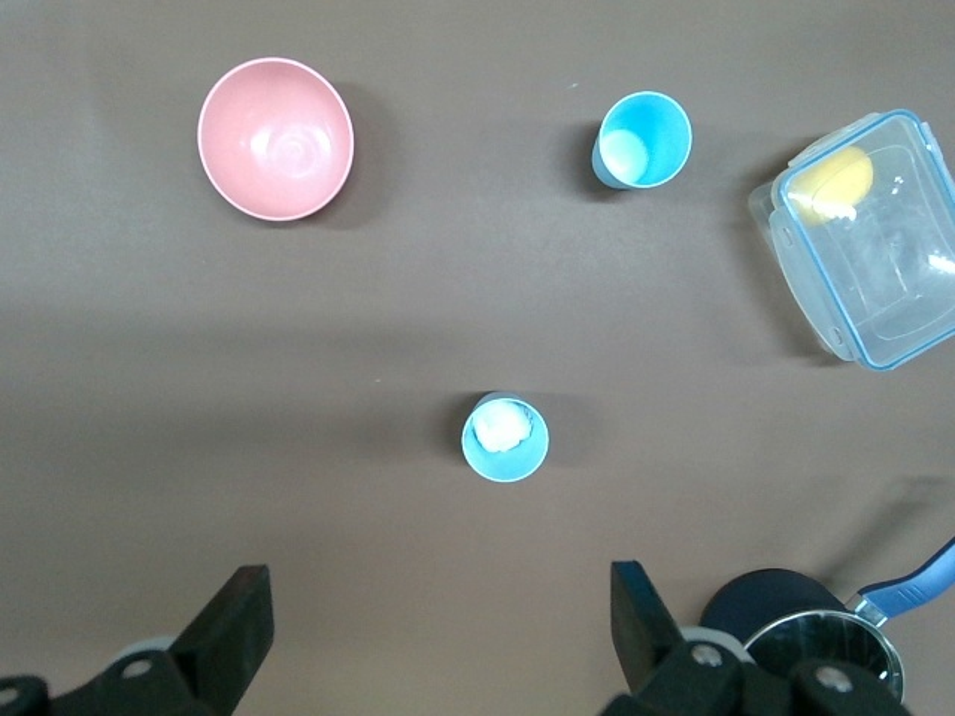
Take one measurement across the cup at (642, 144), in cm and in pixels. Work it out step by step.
Physical size ≈ 8.6 cm
Endpoints: (642, 91), (642, 187)
Size in pixels = 187 - 91 = 96 px
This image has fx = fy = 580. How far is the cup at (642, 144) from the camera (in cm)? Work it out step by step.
Distance = focal length * physical size / size in pixels = 580 * 8.6 / 96 = 52.0 cm
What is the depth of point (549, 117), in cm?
54.4
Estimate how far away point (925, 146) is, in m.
0.485
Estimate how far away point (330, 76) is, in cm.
53.7
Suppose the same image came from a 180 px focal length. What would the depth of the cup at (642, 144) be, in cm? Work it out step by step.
Distance = focal length * physical size / size in pixels = 180 * 8.6 / 96 = 16.1 cm
